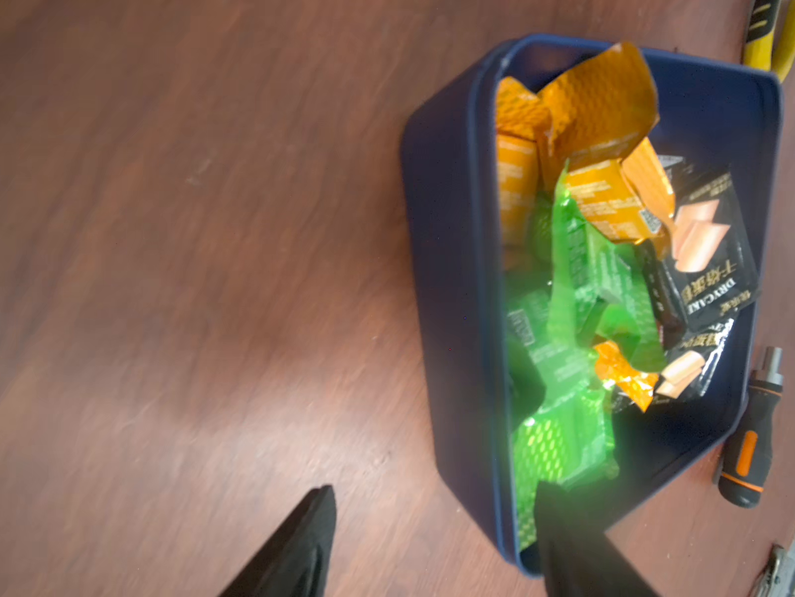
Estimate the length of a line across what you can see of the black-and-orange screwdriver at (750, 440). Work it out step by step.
Physical size ≈ 16.3 cm
Edges: (735, 504), (774, 347)
Apparent size = √((774 - 735)² + (504 - 347)²) = 162 px
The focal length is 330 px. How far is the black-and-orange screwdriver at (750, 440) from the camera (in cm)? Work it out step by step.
Depth = focal length · physical size / apparent size = 330 · 16.3 / 162 = 33.2 cm
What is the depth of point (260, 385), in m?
0.128
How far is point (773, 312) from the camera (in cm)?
35.8
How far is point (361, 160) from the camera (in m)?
0.131
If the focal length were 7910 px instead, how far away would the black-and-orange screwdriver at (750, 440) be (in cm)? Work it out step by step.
Depth = focal length · physical size / apparent size = 7910 · 16.3 / 162 = 795.9 cm
